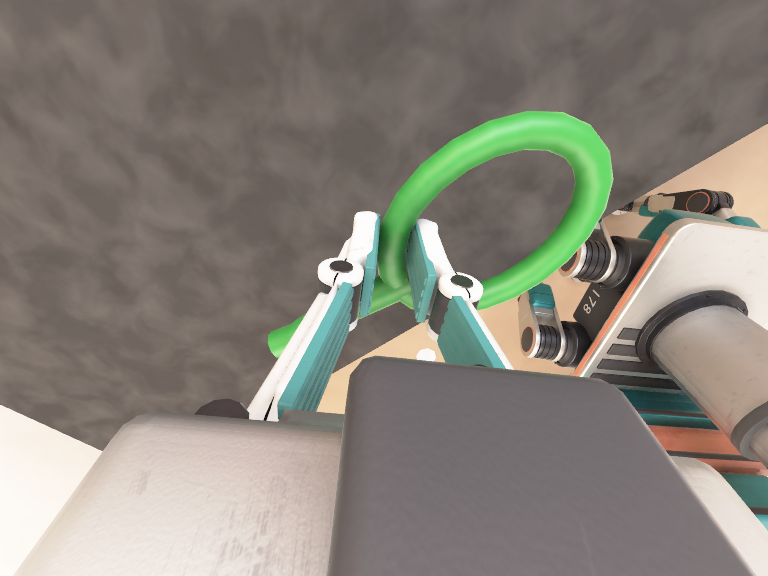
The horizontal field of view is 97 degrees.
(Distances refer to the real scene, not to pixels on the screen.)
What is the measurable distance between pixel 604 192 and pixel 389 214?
10.2 cm

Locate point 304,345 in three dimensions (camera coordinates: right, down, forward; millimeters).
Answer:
(-21, 15, 91)

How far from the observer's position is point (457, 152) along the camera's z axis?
0.149 m

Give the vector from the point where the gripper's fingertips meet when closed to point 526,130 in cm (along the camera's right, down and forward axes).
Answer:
(5.5, -4.8, -2.7)

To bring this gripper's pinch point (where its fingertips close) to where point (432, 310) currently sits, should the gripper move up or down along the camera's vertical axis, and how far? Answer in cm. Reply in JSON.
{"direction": "down", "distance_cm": 2.7}

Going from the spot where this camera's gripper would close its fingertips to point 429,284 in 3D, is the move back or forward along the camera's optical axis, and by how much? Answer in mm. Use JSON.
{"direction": "back", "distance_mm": 37}

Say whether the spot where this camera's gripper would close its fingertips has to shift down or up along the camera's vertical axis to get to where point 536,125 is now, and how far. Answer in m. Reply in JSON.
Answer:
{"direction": "up", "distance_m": 0.050}

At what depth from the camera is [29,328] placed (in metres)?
0.395

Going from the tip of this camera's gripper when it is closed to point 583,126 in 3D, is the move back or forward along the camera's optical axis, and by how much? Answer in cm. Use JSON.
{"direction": "back", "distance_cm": 2.5}

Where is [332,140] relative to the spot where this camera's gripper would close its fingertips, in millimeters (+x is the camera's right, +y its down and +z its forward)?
(-49, -108, 122)

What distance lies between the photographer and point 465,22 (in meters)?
0.252

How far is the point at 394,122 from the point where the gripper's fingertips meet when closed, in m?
0.167

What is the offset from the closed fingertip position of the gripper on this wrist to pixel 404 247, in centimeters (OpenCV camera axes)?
(0.5, -0.2, 0.3)

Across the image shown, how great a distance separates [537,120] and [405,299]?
0.104 metres

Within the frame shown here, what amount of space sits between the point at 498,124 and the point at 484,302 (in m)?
0.092

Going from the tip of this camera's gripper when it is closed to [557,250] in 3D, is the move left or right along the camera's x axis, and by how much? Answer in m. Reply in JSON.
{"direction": "right", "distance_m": 0.086}

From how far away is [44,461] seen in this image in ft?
4.437

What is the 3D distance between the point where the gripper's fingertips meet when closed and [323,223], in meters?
0.181

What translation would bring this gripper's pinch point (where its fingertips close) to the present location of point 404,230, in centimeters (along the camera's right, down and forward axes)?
(0.5, -1.0, -0.4)

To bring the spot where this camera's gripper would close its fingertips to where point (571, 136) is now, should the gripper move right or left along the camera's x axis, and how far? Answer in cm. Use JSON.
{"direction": "right", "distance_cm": 7.5}
